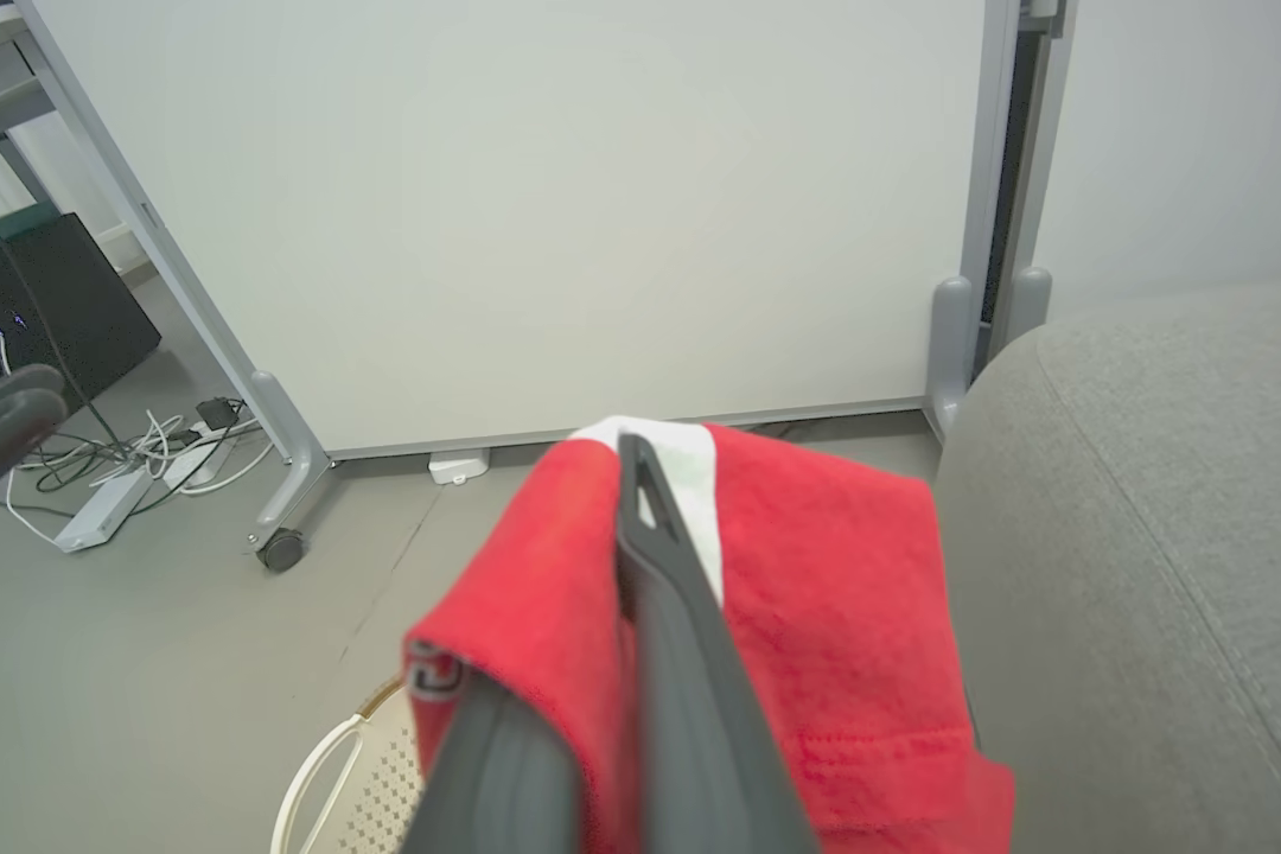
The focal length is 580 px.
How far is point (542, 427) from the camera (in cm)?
86.6
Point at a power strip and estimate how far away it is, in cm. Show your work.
Pixel: (115, 498)
Endpoints: (69, 552), (144, 466)
Size in pixels = √((144 − 69)² + (552 − 466)²) = 114 px
Physical size ≈ 21.6 cm
Depth = focal length × physical size ÷ size in pixels = 580 × 21.6 ÷ 114 = 109.9 cm
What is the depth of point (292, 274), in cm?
76.0
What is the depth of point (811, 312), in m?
0.695
